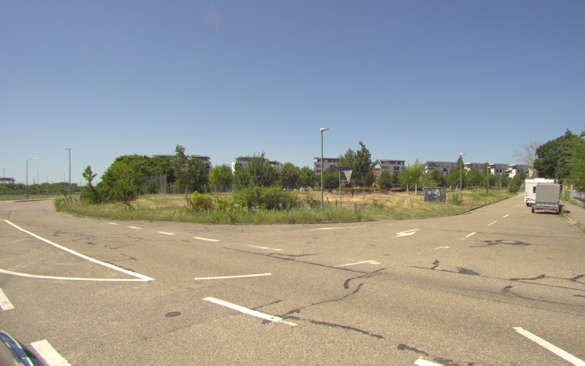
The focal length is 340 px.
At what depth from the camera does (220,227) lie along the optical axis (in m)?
18.5

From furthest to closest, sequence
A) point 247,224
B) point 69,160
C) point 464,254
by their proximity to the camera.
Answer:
point 69,160, point 247,224, point 464,254

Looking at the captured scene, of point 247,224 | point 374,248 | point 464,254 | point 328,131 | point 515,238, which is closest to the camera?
point 464,254

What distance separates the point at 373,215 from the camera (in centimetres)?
2329

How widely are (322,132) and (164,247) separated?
12.1m

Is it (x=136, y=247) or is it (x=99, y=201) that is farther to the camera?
(x=99, y=201)

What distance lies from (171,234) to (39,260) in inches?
256

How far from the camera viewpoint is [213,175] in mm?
76106

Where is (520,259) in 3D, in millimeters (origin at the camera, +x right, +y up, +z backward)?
(5353, -1743, -7930)

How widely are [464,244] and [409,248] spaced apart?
2001 mm

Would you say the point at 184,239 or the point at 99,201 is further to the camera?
the point at 99,201

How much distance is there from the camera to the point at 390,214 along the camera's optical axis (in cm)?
2488

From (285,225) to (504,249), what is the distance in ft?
35.5

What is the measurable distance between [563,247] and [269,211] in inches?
553

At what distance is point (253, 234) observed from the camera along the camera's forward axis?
14.5m

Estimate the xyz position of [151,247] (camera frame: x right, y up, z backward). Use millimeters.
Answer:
(-4397, -1957, -10812)

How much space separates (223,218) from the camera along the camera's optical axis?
1901 cm

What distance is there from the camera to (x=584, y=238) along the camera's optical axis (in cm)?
1149

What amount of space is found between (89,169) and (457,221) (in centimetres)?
5395

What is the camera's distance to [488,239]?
38.0ft

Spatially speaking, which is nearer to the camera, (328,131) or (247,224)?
(247,224)

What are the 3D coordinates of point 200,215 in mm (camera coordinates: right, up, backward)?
(-5214, -1803, -19780)

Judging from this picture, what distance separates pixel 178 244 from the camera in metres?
11.7
